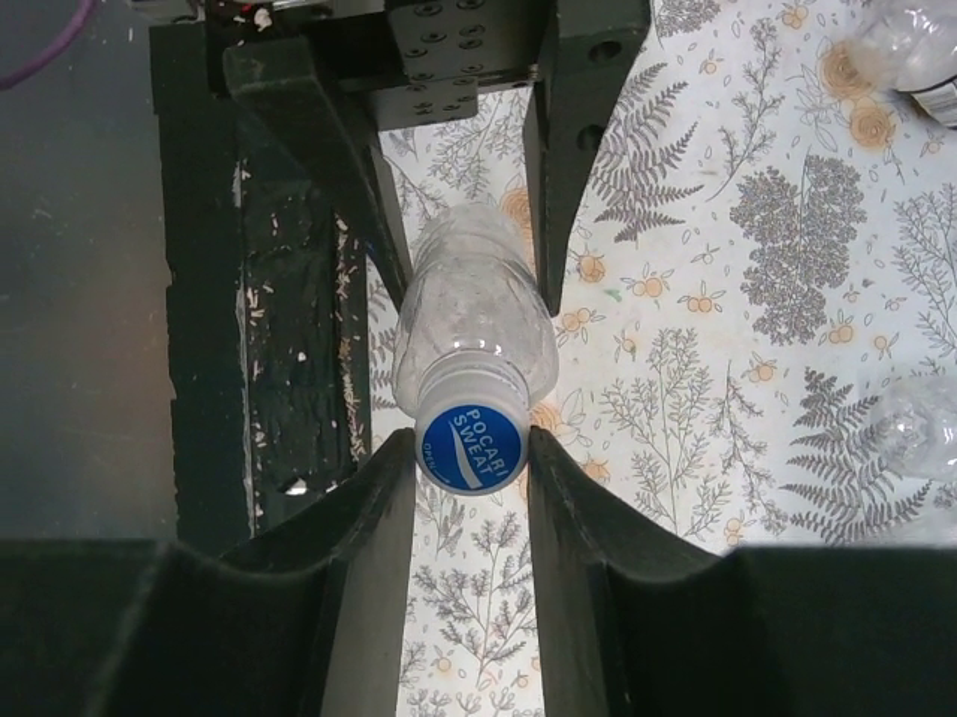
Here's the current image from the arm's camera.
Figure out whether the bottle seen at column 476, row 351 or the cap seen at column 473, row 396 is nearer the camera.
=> The cap.
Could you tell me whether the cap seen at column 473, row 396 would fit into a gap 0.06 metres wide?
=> Yes.
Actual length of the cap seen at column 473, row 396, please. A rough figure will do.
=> Roughly 0.04 metres.
